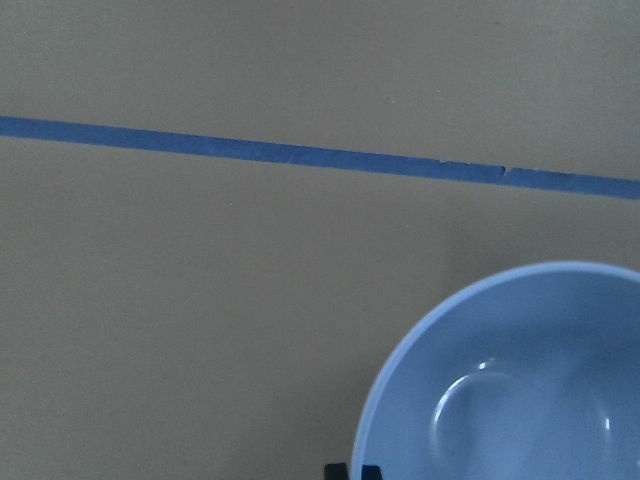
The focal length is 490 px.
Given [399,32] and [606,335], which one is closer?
[606,335]

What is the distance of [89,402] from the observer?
0.713ft

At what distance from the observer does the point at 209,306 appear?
0.223 m

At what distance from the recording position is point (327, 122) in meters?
0.235

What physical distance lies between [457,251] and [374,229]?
0.040 m

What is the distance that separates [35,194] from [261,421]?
15.1cm

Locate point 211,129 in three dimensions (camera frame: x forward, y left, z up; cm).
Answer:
(23.5, 7.3, 5.3)

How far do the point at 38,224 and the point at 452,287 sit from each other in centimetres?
19.6

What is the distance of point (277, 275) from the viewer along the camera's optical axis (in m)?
0.225

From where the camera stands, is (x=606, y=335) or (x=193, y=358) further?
(x=193, y=358)

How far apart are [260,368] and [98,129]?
13.8 cm

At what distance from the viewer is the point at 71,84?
9.31 inches

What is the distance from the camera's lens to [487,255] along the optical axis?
0.228 meters

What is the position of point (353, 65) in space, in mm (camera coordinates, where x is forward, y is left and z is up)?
(239, 5, 85)

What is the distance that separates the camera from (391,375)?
0.170 m

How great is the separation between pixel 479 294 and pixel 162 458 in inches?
6.20

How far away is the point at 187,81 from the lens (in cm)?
23.7

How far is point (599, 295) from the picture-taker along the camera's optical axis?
0.167m

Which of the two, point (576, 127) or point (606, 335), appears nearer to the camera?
point (606, 335)

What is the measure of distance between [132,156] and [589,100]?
22.3cm

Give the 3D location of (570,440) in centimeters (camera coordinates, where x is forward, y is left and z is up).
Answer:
(19.5, -8.3, -8.0)
